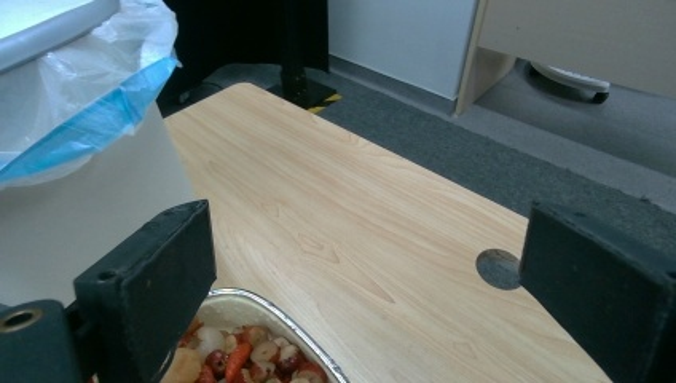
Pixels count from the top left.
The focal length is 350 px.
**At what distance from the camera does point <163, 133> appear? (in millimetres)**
314 millimetres

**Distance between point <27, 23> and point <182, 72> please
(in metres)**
1.564 metres

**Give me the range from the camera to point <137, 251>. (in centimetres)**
6.6 centimetres

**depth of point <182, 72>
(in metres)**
1.585 metres

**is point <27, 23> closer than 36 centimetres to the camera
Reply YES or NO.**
YES

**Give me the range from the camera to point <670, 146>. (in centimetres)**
140.1 centimetres

